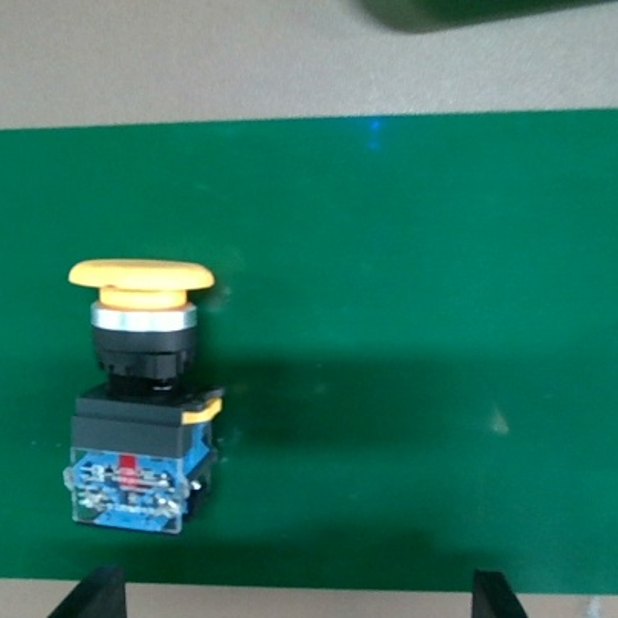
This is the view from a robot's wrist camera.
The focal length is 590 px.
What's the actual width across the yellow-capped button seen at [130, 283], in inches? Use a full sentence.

The yellow-capped button seen at [130, 283] has a width of 0.6 inches.

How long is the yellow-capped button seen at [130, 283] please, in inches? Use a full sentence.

The physical length of the yellow-capped button seen at [130, 283] comes to roughly 1.5 inches.

